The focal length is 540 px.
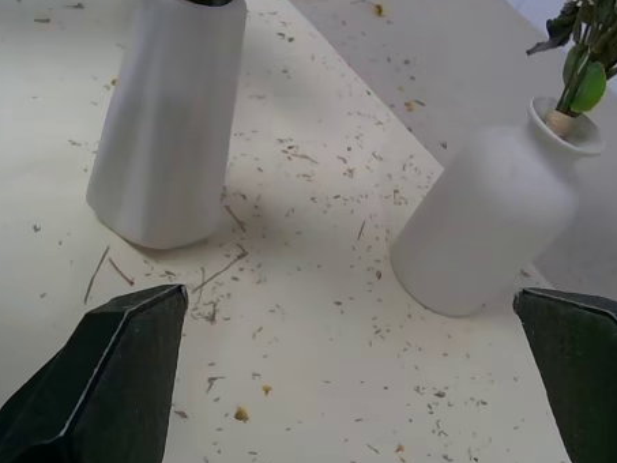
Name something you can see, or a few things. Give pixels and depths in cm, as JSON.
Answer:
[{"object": "bottle", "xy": [488, 224], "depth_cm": 30.2}]

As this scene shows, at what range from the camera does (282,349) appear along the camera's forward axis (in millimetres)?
305

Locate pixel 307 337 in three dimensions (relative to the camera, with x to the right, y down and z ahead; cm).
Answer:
(0.0, 6.2, 31.7)

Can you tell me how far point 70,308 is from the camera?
275mm

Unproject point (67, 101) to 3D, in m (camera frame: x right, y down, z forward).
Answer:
(-0.162, -0.088, 0.365)

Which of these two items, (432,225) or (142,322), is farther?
(432,225)

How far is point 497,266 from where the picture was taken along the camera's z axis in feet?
1.053

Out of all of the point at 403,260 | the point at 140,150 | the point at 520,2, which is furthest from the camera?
the point at 520,2

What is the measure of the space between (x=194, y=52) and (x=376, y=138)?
0.260 meters

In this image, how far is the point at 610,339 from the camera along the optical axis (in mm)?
75

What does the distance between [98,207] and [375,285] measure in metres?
0.180

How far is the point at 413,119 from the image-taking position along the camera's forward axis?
509 mm

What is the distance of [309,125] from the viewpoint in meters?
0.446

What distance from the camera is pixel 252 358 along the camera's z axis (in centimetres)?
29.5

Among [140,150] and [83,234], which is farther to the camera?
[83,234]

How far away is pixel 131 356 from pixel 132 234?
0.792 ft

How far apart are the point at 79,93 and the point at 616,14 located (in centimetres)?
32.8

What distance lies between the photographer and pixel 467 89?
23.02 inches
